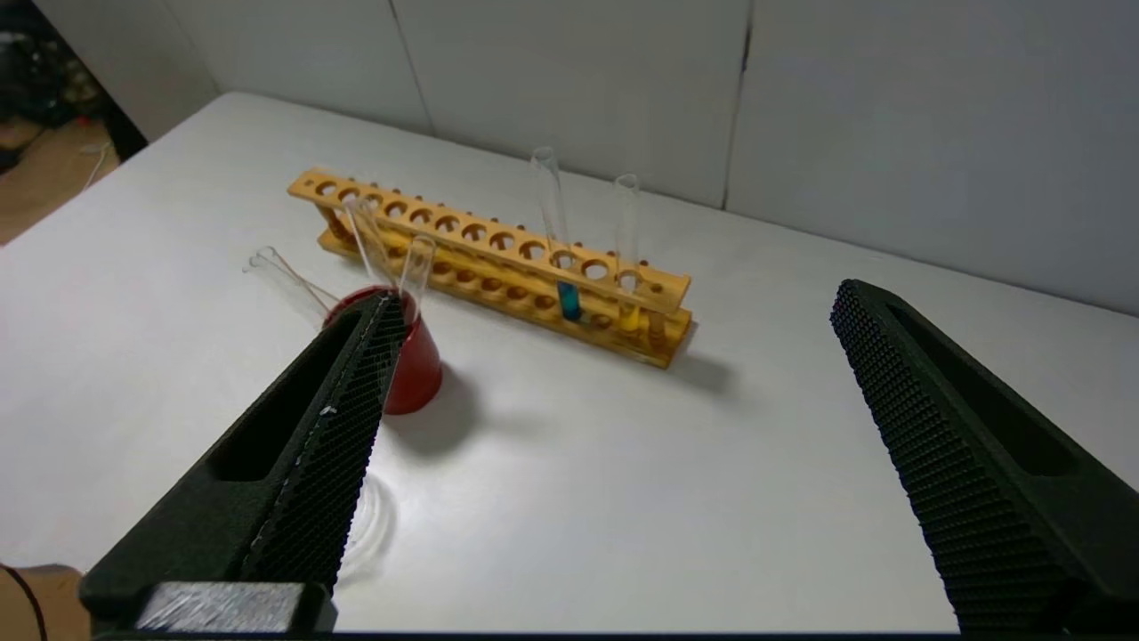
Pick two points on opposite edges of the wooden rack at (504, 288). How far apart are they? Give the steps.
Real size ~ 41.3 cm
Opposite edges: (288, 187), (688, 327)
Size in pixels = sqrt((688 - 288)**2 + (327 - 187)**2) = 424 px
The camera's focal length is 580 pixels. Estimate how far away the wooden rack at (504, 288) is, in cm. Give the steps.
Distance from the camera = focal length * real size / size in pixels = 580 * 41.3 / 424 = 56.5 cm
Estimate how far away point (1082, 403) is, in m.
0.461
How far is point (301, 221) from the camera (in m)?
0.682
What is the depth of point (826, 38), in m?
0.451
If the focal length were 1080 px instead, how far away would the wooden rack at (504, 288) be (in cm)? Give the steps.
Distance from the camera = focal length * real size / size in pixels = 1080 * 41.3 / 424 = 105.2 cm
